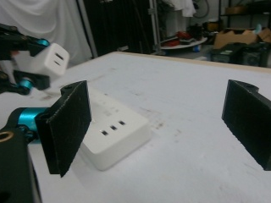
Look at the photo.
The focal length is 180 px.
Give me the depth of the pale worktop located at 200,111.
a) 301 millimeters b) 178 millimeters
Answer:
a
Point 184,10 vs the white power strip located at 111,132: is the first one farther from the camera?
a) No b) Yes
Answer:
b
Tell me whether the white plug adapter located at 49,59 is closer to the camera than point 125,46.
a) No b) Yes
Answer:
b
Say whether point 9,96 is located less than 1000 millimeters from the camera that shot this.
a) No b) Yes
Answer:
b
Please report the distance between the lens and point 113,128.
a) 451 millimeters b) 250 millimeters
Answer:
b
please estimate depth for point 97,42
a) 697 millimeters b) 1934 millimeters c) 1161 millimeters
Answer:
b
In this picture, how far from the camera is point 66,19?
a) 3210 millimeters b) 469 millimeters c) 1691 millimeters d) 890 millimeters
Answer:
c
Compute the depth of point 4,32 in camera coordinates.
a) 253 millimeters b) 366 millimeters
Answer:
a
